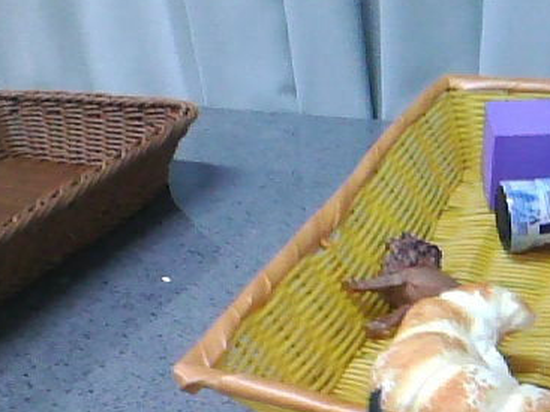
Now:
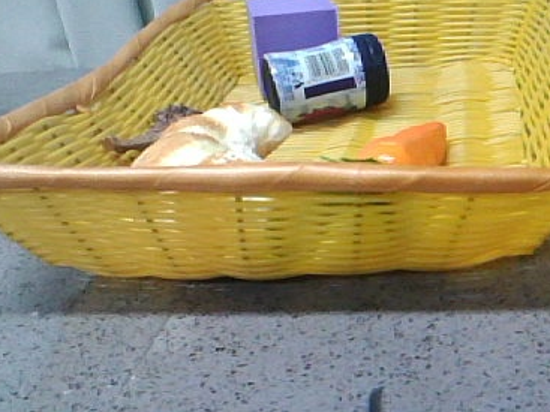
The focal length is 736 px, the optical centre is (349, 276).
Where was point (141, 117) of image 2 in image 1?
[374, 239]
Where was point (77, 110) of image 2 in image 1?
[321, 245]
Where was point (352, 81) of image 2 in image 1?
out of view
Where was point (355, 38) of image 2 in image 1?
out of view
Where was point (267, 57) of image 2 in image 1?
[504, 185]
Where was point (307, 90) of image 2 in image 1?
[543, 227]
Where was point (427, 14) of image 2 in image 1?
out of view
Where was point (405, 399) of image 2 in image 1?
out of view
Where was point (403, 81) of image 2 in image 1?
out of view
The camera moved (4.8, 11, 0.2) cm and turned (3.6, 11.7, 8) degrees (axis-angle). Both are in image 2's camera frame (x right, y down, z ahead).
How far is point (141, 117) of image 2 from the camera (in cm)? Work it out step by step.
Match in image 1: (374, 239)
Lens distortion: small
With the camera's turn undone = (374, 239) rotated by (-3.6, -11.7, -8) degrees = (221, 293)
Parallax in y = 293 − 117 = 176 px
Pixels from centre = 293 − 276 = 17 px
Depth = (focal length × move down − pixels from centre × move ahead) ÷ parallax = (736 × 11 − 17 × 0.2) ÷ 176 = (8096 − 3.4) ÷ 176 = 8092.6 ÷ 176 = 46.0 cm
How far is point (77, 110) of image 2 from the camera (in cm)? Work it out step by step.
Match in image 1: (321, 245)
Lens distortion: small
With the camera's turn undone = (321, 245) rotated by (-3.6, -11.7, -8) degrees = (167, 306)
Parallax in y = 306 − 110 = 196 px
Pixels from centre = 306 − 276 = 30 px
Depth = (focal length × move down − pixels from centre × move ahead) ÷ parallax = (736 × 11 − 30 × 0.2) ÷ 196 = (8096 − 6) ÷ 196 = 8090 ÷ 196 = 41.3 cm
